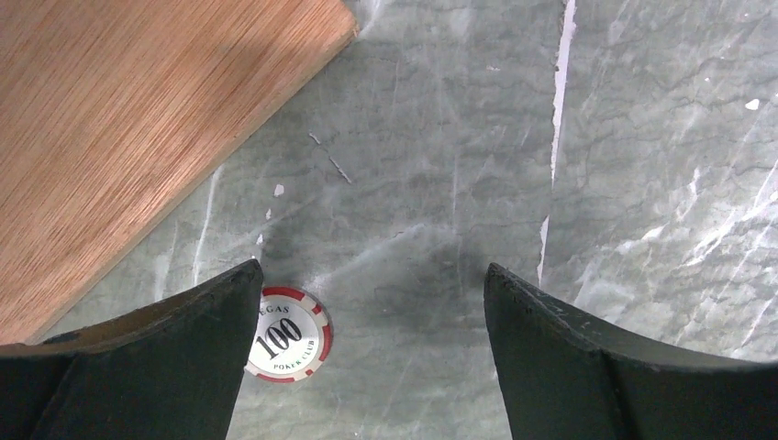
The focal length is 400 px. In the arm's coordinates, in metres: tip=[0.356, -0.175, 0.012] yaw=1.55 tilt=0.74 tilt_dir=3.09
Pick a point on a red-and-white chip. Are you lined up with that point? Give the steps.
Red-and-white chip: pixel (293, 338)
Going straight down, the gripper lands at: (371, 266)
Gap right in the image ≈ -0.032 m
Gap up in the image ≈ -0.031 m
Image right, in the arm's axes = (cos(yaw), sin(yaw)) = (cos(1.55), sin(1.55)) = (0.021, 1.000)
Image up, in the arm's axes = (-sin(yaw), cos(yaw)) = (-1.000, 0.021)
Move = gap right · image right + gap up · image up = -0.032 · (0.021, 1.000) + (-0.031) · (-1.000, 0.021) = (0.030, -0.033) m
Target = tip + move = (0.356, -0.175) + (0.030, -0.033) = (0.386, -0.208) m
Distance to move = √(0.030² + (-0.033)²) = 0.045 m
Lined up (within 0.02 m)? 0.045 ≥ 0.02, so no
